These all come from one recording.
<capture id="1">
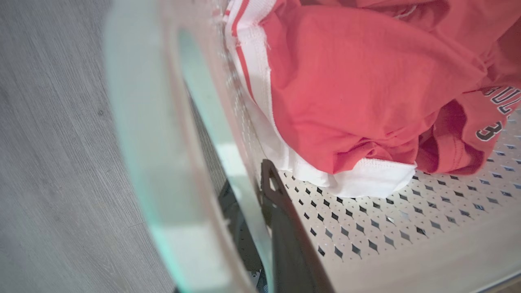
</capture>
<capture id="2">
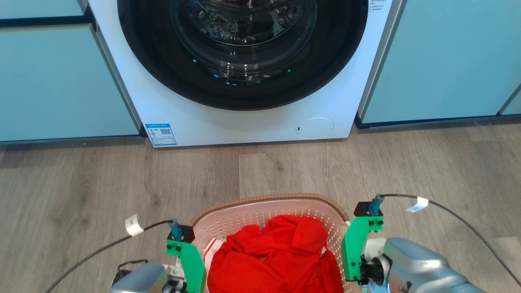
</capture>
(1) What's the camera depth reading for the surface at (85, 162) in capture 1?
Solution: The depth is 37.6 centimetres.
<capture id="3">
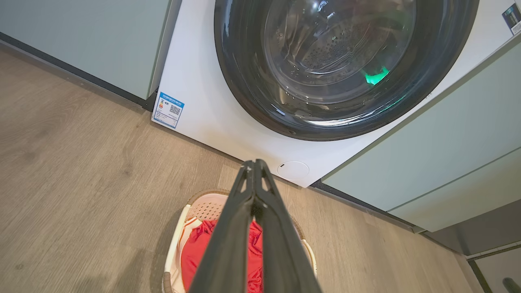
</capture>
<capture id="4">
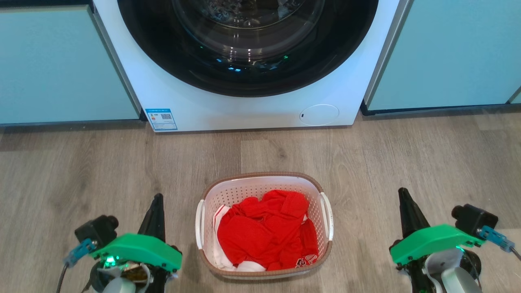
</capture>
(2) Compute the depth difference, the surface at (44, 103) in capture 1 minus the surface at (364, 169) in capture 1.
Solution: Roughly 18.6 centimetres farther from the camera.
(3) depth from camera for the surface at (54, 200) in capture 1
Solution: The depth is 38.9 centimetres.
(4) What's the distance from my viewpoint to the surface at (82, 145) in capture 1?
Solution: The depth is 36.7 centimetres.
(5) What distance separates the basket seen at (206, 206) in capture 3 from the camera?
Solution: About 45.9 centimetres from the camera.
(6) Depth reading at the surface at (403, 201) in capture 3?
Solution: I'd say 85.9 centimetres.
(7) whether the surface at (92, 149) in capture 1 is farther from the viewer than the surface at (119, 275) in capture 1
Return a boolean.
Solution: False
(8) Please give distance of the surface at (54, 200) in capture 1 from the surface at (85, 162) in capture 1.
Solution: Approximately 11.5 centimetres.
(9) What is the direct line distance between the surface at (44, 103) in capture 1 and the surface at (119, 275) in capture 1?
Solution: About 40.3 centimetres apart.
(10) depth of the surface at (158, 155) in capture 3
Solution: The depth is 57.8 centimetres.
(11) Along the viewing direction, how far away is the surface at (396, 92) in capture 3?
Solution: Looks like 45.2 centimetres.
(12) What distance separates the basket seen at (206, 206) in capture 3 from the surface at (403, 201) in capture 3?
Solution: Around 86.1 centimetres, point to point.
